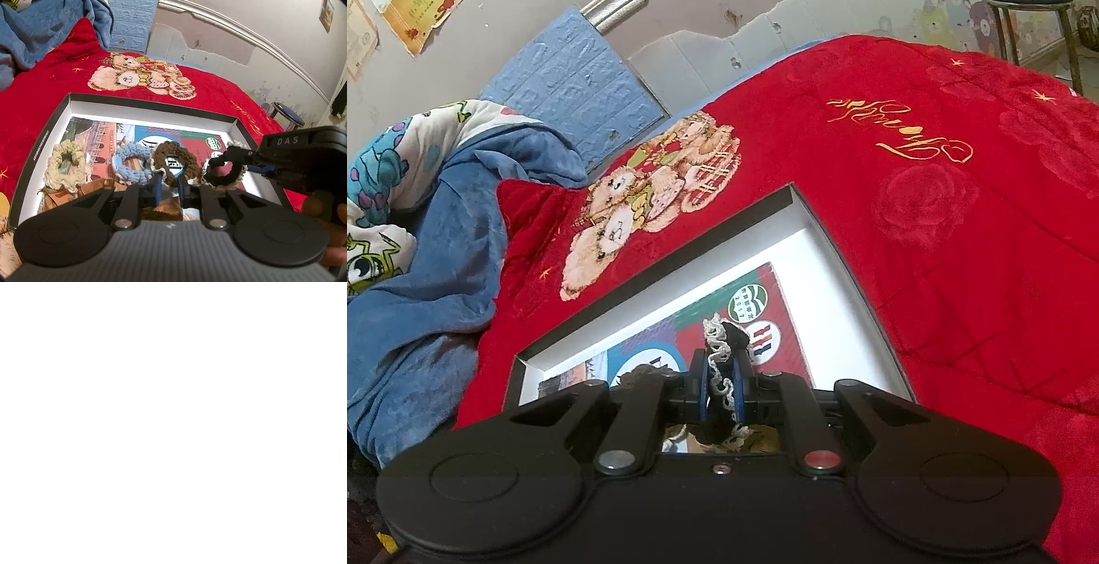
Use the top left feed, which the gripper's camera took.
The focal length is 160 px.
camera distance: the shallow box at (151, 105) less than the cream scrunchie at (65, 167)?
no
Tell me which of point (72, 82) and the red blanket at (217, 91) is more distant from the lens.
the red blanket at (217, 91)
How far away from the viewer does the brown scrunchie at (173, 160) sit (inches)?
8.0 inches
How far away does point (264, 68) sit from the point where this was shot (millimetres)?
1043 millimetres
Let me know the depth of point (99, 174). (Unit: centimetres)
17.2 centimetres
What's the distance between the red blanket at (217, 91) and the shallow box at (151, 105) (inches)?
12.9 inches
